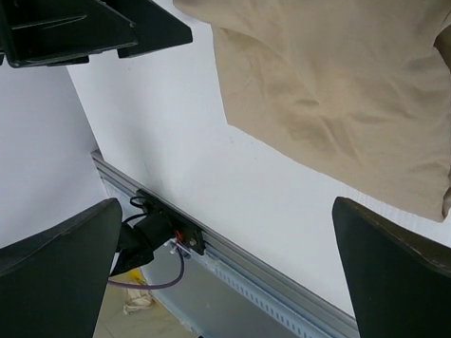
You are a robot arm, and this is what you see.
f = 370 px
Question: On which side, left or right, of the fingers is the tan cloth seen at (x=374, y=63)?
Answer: right

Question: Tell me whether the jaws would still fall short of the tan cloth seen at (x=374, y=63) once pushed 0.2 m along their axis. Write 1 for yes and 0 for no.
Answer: 0

